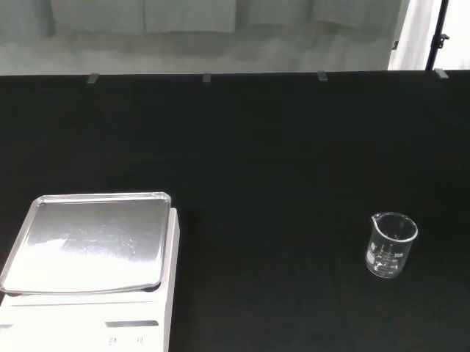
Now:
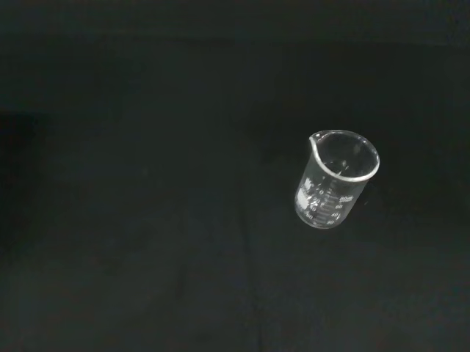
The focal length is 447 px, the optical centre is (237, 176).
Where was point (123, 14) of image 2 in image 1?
[240, 145]
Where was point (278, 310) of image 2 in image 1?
[359, 326]
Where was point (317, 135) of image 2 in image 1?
[377, 215]
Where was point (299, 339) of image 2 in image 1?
[374, 343]
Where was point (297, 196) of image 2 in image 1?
[366, 256]
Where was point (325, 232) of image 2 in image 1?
[388, 279]
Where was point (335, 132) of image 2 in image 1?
[389, 213]
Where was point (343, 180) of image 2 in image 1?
[395, 241]
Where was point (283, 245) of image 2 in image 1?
[359, 287]
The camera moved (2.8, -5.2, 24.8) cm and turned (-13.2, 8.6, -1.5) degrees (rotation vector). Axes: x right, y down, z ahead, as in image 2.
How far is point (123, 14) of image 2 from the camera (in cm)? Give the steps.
Match in image 1: (240, 145)
Lens distortion: small
With the camera's turn undone = (240, 145) rotated by (13.2, -8.6, 1.5) degrees = (173, 36)
Shift in x = 173 - 123 = 50 px
Pixels from centre = 173 - 237 = -64 px
Depth = (focal length * move right - pixels from centre * move ahead) / shift = (447 * 2.8 - (-64) * 24.8) / 50 = (1251.6 - (-1587.2)) / 50 = 2838.8 / 50 = 56.8 cm
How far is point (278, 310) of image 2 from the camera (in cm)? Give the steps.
Match in image 1: (359, 326)
Lens distortion: small
With the camera's turn undone = (359, 326) rotated by (13.2, -8.6, 1.5) degrees = (283, 217)
Shift in y = 217 - 310 = -93 px
Pixels from centre = 217 - 176 = 41 px
Depth = (focal length * move down - pixels from centre * move ahead) / shift = (447 * (-5.2) - 41 * 24.8) / (-93) = (-2324.4 - 1016.8) / (-93) = -3341.2 / (-93) = 35.9 cm
